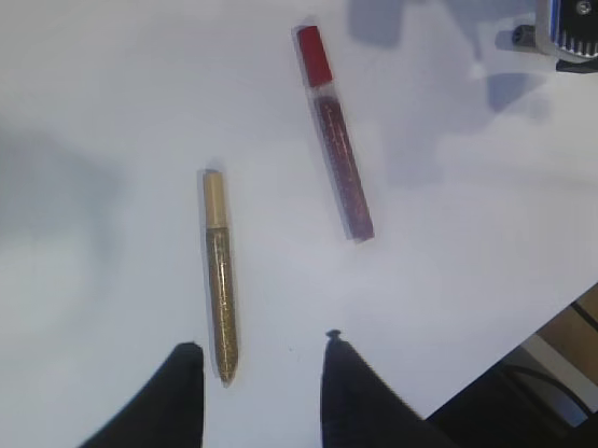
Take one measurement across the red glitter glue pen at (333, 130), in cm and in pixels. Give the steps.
Actual span ≈ 12.9 cm
Edge pixels: (305, 27), (363, 240)
Apparent span = √((363 − 305)² + (240 − 27)²) = 221 px
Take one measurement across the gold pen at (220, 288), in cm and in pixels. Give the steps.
Actual span ≈ 12.8 cm
Edge pixels: (212, 171), (228, 383)
Apparent span = √((228 − 212)² + (383 − 171)²) = 213 px
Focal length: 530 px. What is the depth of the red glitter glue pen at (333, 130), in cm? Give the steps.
Depth = focal length × actual span ÷ apparent span = 530 × 12.9 ÷ 221 = 30.9 cm
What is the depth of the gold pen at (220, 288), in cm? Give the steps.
Depth = focal length × actual span ÷ apparent span = 530 × 12.8 ÷ 213 = 31.8 cm
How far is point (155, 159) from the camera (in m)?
0.312
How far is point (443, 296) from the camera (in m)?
0.347
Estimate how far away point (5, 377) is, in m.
0.317
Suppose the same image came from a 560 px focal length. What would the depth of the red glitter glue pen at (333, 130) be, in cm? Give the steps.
Depth = focal length × actual span ÷ apparent span = 560 × 12.9 ÷ 221 = 32.7 cm
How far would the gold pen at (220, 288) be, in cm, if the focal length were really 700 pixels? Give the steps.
Depth = focal length × actual span ÷ apparent span = 700 × 12.8 ÷ 213 = 42.1 cm
